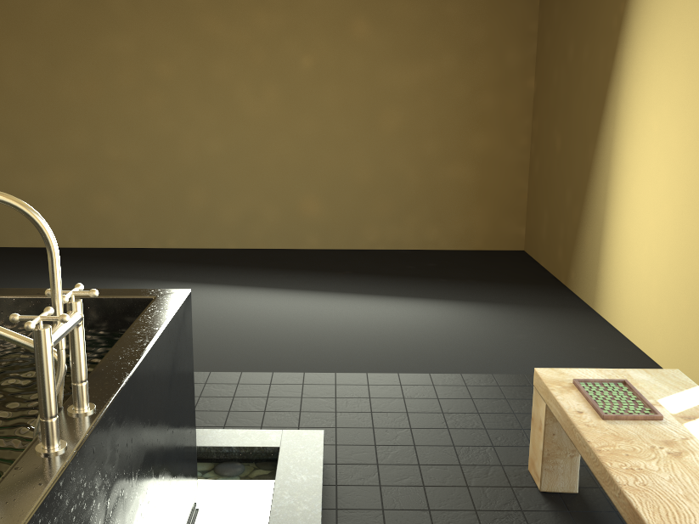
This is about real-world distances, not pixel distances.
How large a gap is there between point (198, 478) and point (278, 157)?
161 inches

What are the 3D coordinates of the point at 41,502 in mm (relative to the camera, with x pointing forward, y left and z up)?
(1157, 478, -372)

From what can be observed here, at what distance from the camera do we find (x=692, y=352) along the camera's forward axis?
355 cm

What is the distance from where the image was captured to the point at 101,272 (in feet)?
18.7

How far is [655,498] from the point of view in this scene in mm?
1869

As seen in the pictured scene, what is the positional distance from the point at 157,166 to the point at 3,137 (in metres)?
1.32

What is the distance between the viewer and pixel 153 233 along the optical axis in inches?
257

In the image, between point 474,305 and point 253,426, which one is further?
point 474,305

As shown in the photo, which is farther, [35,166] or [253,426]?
[35,166]

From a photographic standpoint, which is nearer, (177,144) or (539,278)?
(539,278)

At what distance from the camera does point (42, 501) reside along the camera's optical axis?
1.16m

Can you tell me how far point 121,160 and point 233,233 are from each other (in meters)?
1.14

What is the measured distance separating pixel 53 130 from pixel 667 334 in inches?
198

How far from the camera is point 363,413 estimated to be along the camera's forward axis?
328 centimetres

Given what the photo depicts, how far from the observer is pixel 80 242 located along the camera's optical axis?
6533 mm

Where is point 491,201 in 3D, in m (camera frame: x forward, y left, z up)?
(6.53, -1.22, 0.52)

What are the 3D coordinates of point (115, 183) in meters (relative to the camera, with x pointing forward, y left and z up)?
(6.42, 2.01, 0.68)

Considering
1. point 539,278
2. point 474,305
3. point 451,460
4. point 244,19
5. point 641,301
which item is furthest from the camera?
point 244,19

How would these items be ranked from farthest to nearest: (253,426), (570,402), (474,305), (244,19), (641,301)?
(244,19)
(474,305)
(641,301)
(253,426)
(570,402)

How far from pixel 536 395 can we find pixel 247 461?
1085 mm

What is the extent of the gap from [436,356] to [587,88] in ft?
7.31

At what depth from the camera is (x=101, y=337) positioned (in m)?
2.26

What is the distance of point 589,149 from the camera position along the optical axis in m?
4.96
